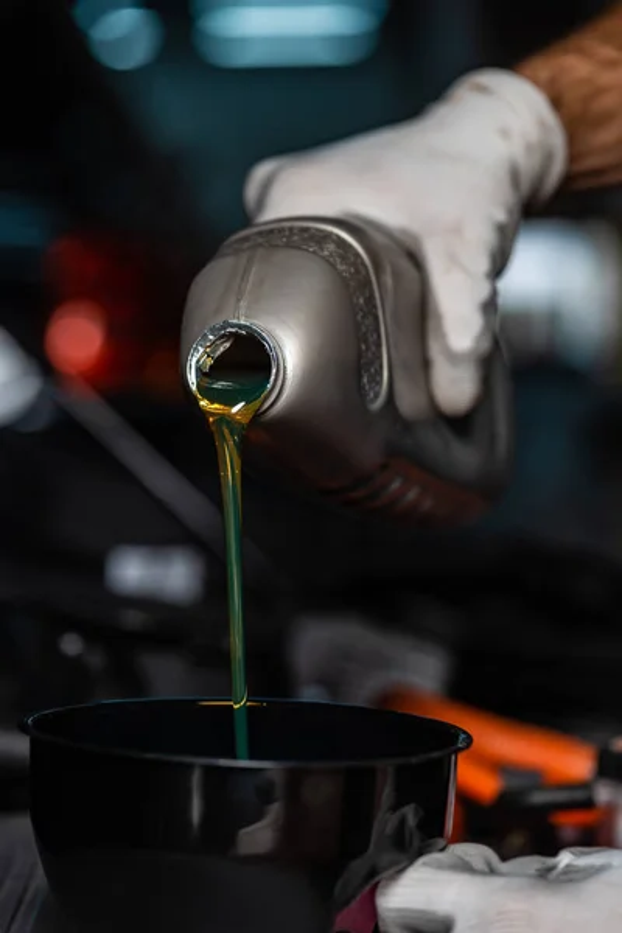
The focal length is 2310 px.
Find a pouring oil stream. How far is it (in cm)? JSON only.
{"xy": [229, 434], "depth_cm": 85.1}
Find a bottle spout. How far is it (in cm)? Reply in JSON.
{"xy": [237, 356], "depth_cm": 86.3}
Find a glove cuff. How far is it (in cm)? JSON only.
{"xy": [518, 128], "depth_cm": 115.2}
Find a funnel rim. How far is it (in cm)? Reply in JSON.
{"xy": [232, 762], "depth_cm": 71.1}
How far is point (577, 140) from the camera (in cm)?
123.4
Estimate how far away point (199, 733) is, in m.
0.814
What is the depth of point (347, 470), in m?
0.935
